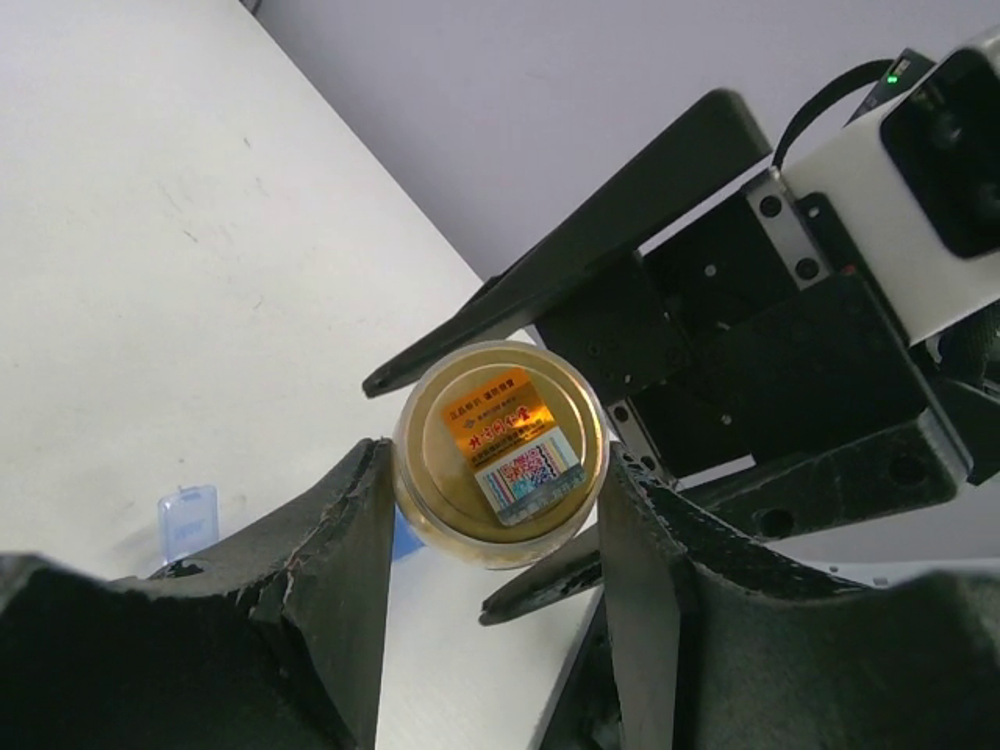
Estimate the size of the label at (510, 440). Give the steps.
Physical size ~ 2.5 cm
Opposite edges: (480, 388), (548, 506)
Size in pixels = sqrt((548 - 480)**2 + (506 - 388)**2) = 136 px
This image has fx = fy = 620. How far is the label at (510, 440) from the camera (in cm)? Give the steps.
Distance = focal length * physical size / size in pixels = 620 * 2.5 / 136 = 11.4 cm
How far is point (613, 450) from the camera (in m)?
0.132
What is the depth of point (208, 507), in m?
0.335
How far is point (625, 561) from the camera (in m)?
0.103
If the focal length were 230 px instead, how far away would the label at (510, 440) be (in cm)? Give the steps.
Distance = focal length * physical size / size in pixels = 230 * 2.5 / 136 = 4.2 cm
